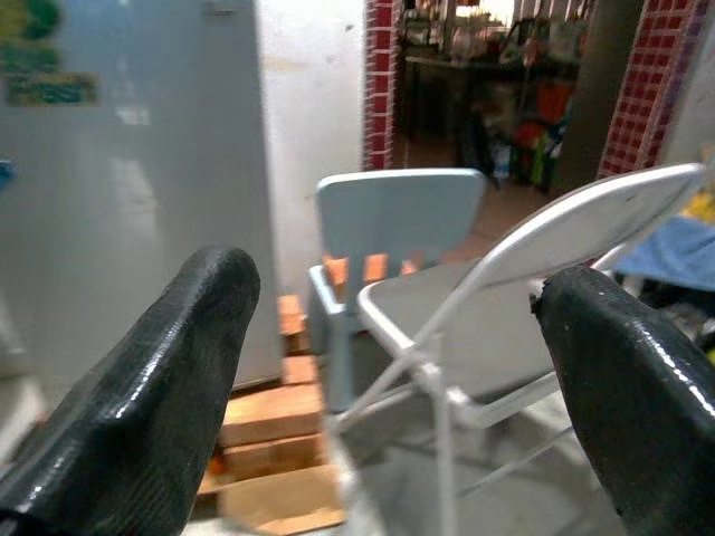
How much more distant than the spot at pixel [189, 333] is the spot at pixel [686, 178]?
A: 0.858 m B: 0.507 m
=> B: 0.507 m
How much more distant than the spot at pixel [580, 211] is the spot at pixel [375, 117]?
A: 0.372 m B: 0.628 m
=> B: 0.628 m
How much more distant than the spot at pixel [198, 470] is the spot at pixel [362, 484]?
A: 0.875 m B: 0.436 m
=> A: 0.875 m
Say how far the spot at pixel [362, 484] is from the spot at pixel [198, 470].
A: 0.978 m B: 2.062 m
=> A: 0.978 m
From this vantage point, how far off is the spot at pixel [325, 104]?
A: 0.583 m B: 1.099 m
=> B: 1.099 m
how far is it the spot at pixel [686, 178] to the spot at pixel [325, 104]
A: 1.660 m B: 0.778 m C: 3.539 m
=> B: 0.778 m
